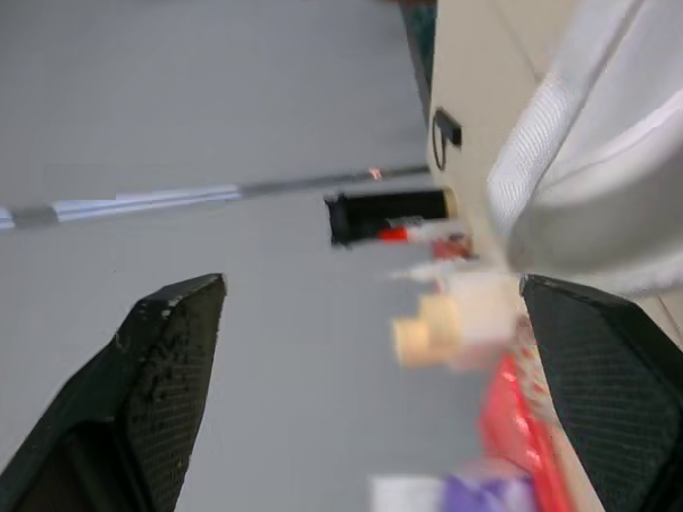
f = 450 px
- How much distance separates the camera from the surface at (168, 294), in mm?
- around 77 millimetres
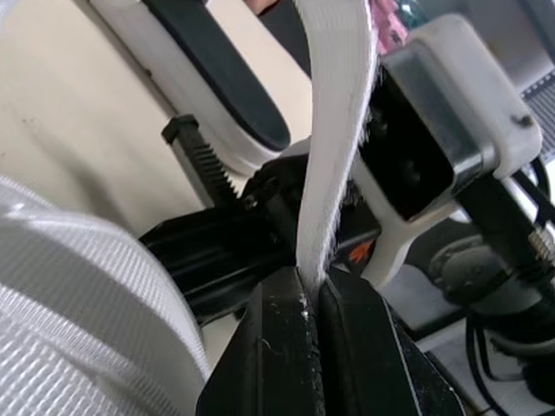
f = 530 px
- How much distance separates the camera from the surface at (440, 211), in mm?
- around 154 millimetres
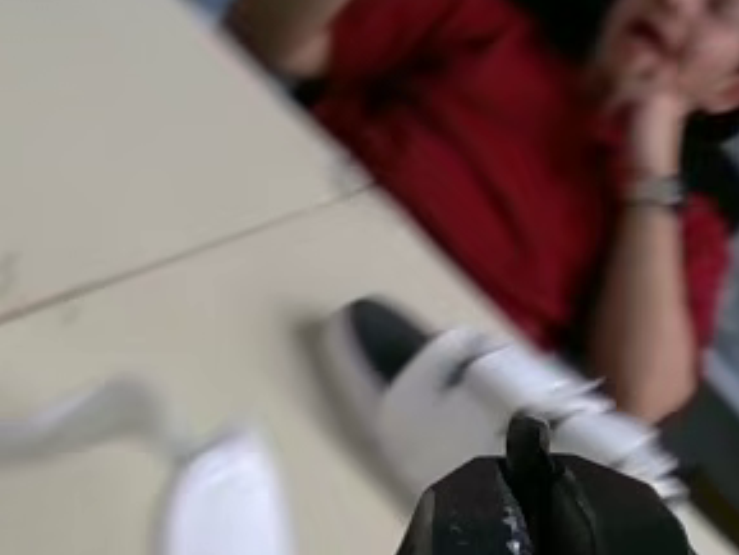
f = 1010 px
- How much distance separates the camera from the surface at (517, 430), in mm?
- around 97 millimetres
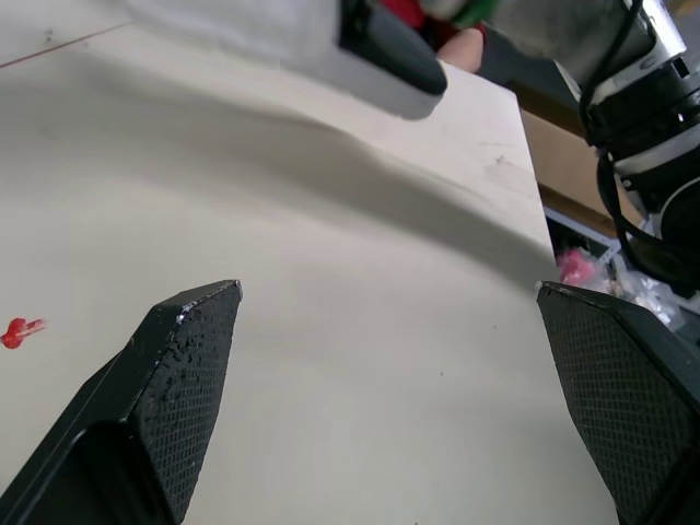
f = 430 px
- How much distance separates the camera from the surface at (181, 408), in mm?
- around 68 millimetres
